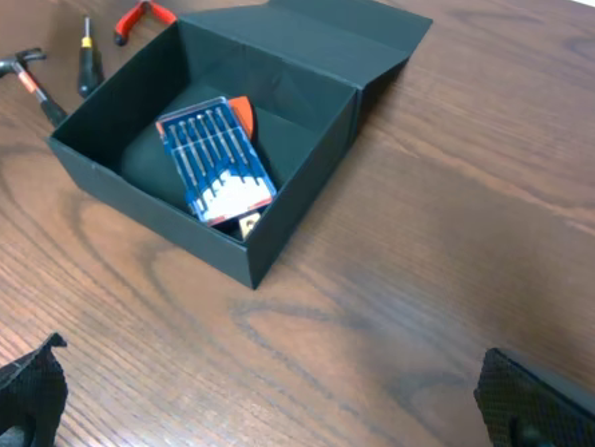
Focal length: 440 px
How far is the blue striped packet at [211, 154] from me, looking through this camera?
(a) 397 mm (b) 205 mm
a
How much distance separates the camera from the point at [531, 285]?
(a) 378 mm (b) 1571 mm (c) 770 mm
a
Distance from camera to the point at [551, 143]: does it exceed 600 mm?
(a) Yes (b) No
b
Q: distance between the point at [31, 224] and the blue striped packet at [211, 154]?
(a) 42 mm (b) 181 mm (c) 69 mm (d) 111 mm
b
From the camera's viewpoint, is the point at [137, 83] closer in than the point at [397, 87]?
(a) Yes (b) No
a
Let me know whether the point at [530, 122] is farther from the camera than 200 mm.
(a) Yes (b) No
a
The point at [530, 122] and the point at [397, 87]: distance?
(a) 141 mm (b) 76 mm
a
what depth is the point at [31, 224] at
(a) 386 mm (b) 201 mm
a
